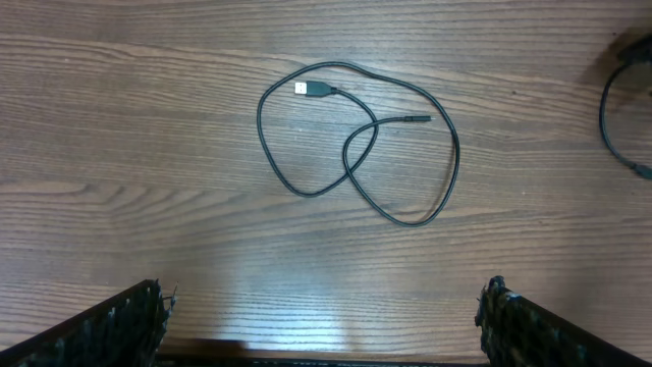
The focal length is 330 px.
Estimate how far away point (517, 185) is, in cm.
40.9
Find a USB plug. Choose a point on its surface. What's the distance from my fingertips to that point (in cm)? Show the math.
Where the fingertips would meet: at (323, 301), depth: about 9.5 cm
USB plug: at (311, 88), depth: about 37.5 cm
Ahead = object depth - fingertip depth = 37.5 - 9.5 = 28.0 cm
Right of the fingertips: about -1.7 cm
Down from the fingertips: about -14.3 cm
Total distance = sqrt(ahead^2 + right^2 + down^2) = sqrt(28.0^2 + (-1.7)^2 + (-14.3)^2) = 31.5 cm
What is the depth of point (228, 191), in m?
0.390
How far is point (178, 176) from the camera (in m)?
0.386
